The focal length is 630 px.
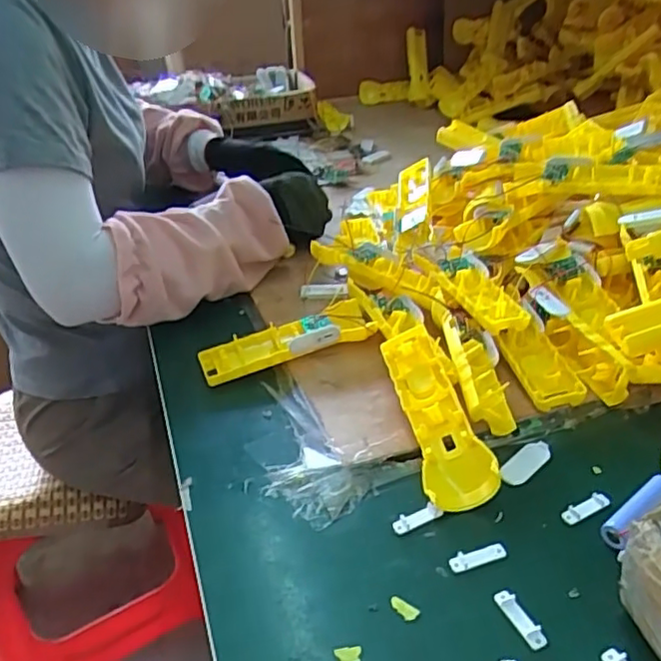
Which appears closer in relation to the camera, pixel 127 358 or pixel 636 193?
pixel 636 193

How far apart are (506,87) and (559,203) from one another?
57.1 cm

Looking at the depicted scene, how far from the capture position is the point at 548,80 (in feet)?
4.043

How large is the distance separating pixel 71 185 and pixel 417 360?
1.155 feet

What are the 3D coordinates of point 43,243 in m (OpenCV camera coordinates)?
(-0.273, -0.083, 0.600)

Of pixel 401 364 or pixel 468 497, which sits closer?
pixel 468 497

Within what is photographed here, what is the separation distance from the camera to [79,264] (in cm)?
61.1

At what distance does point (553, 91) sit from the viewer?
1.168 meters

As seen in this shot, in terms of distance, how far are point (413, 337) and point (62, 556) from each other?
112.3 centimetres

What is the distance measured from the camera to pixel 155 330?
657mm

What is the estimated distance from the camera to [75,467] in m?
0.817

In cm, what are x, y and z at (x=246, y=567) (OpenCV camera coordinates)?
(-5.5, 15.5, 41.2)

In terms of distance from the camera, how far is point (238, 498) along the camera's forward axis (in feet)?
1.518

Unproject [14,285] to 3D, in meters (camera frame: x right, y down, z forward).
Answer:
(-0.361, -0.052, 0.722)

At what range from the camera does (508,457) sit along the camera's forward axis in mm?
481

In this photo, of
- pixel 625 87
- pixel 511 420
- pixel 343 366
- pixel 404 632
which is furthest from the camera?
pixel 625 87

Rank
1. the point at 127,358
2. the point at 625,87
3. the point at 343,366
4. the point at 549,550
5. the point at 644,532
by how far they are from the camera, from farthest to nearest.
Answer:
the point at 625,87 > the point at 127,358 > the point at 343,366 > the point at 549,550 > the point at 644,532

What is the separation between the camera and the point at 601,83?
115.1cm

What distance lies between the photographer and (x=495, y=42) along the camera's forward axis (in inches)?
52.36

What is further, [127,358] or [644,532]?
[127,358]

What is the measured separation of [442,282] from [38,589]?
1171 millimetres

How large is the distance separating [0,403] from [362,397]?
78.3 centimetres

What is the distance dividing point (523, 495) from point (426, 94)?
1047mm
